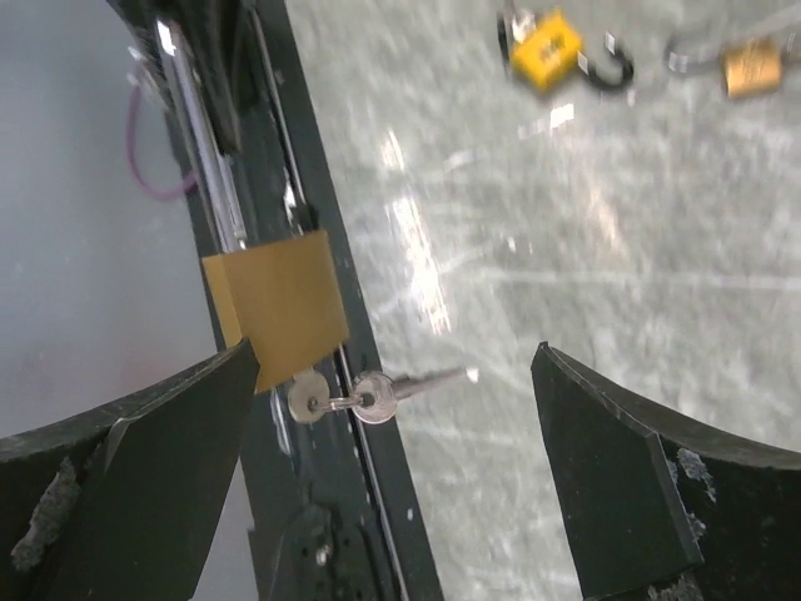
[INFO] the rectangular brass padlock at [752, 63] horizontal side vs hand: right
[INFO] distance camera to the small key at [379, 391]: 18 cm
[INFO] remaining stroke from the jaw tips to the rectangular brass padlock at [752, 63]: 26 cm
